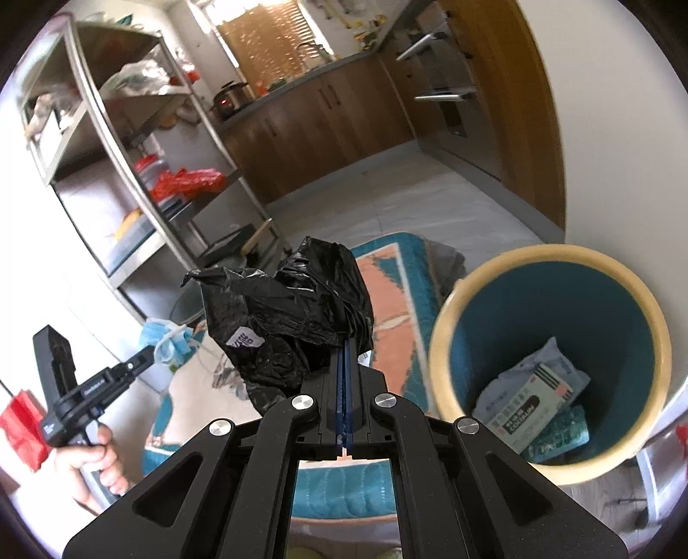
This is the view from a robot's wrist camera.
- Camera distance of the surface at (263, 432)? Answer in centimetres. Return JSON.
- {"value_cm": 6.3}
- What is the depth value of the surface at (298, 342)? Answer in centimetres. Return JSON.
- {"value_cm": 11.9}
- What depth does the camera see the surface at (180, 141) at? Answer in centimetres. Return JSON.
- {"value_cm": 112.1}
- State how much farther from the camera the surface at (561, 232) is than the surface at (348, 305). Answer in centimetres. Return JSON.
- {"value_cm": 32.5}
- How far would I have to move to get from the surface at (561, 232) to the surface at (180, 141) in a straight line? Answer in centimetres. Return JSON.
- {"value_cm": 171.6}
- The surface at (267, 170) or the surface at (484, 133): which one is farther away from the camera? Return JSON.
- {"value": "surface at (267, 170)"}
